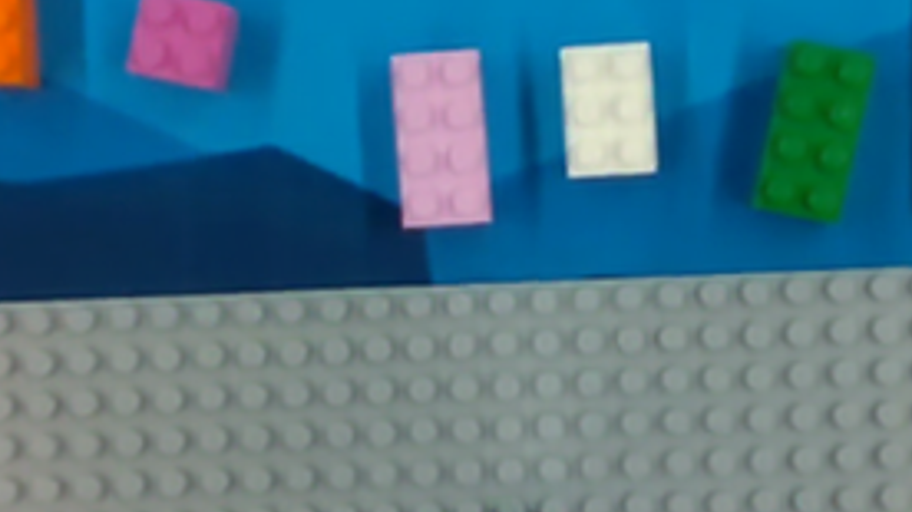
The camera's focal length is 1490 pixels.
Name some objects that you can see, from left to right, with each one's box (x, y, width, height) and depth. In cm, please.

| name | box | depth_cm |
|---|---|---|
| pink lego brick | [390, 50, 102, 178] | 27.7 |
| white lego brick | [558, 43, 100, 135] | 27.6 |
| green lego brick | [753, 43, 123, 178] | 27.6 |

